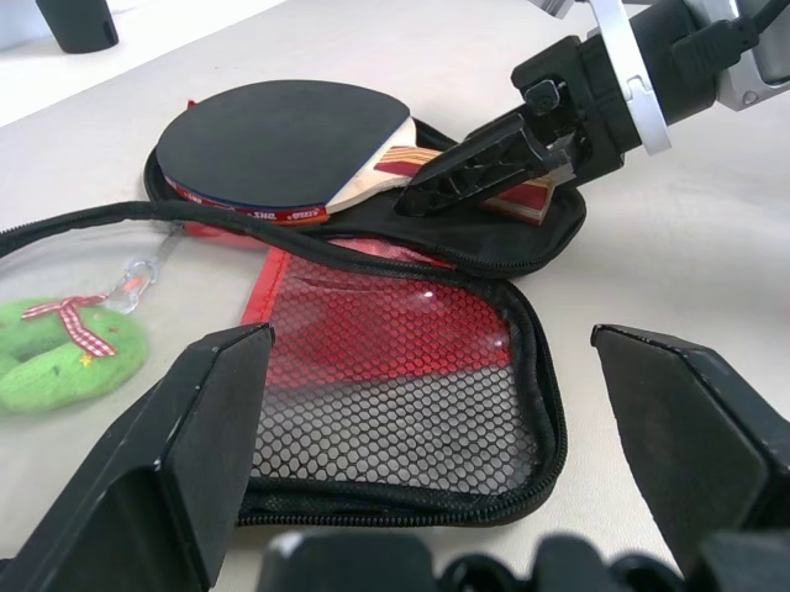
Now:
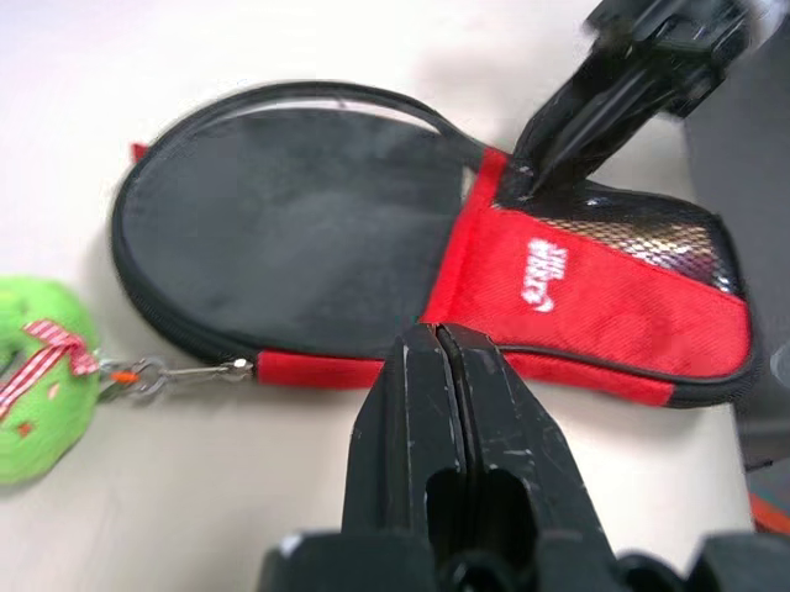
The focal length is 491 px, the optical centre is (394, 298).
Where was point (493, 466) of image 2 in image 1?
on the gripper
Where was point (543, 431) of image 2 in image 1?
on the gripper
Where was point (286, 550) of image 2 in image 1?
on the gripper
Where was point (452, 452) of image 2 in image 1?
on the gripper
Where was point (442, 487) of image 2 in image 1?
on the gripper
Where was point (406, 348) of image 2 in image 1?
on the gripper
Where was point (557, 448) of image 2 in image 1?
on the gripper
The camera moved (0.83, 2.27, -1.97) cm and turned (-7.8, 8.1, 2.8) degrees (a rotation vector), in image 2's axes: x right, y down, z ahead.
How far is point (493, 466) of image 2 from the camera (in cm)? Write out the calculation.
Same point in image 1: it moves with the camera, so can't triangulate
Estimated depth ≈ 6.0 cm
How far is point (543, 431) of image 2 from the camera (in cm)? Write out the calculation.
Same point in image 1: it moves with the camera, so can't triangulate
Estimated depth ≈ 6.6 cm
